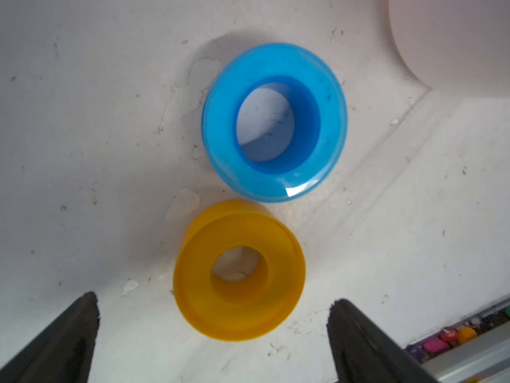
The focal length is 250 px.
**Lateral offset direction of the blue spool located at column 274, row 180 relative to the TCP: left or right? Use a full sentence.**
In the photo, the blue spool located at column 274, row 180 is found to the right of the gripper.

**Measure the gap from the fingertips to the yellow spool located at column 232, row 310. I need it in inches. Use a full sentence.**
Measured from the fingertips, the yellow spool located at column 232, row 310 is 0.6 inches away.

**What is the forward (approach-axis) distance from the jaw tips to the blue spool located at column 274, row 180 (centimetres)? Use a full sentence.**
The approach-axis offset between the TCP and the blue spool located at column 274, row 180 is 2.2 centimetres.

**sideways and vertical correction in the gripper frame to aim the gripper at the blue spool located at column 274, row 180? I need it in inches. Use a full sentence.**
In the gripper's frame, pointing the fingers straight at the blue spool located at column 274, row 180 calls for a shift of 0.8 inches right and 1.6 inches up.

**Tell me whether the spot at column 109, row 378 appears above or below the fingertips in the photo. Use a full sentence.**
The spot at column 109, row 378 appears below the fingertips in the photo.

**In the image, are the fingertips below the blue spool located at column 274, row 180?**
Yes.

